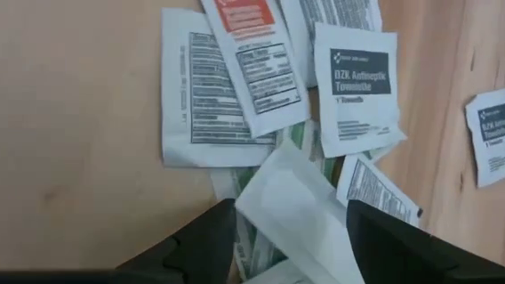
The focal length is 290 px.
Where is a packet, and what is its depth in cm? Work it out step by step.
Position in the image: (492, 115)
Endpoints: (488, 93), (502, 178)
Span in the image = √((502 - 488)² + (178 - 93)²) = 86 px
Actual span ≈ 5.5 cm
Depth = focal length · actual span / span in the image = 290 · 5.5 / 86 = 18.5 cm
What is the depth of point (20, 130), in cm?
8.4
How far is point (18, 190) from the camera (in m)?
0.084
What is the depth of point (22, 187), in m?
0.084
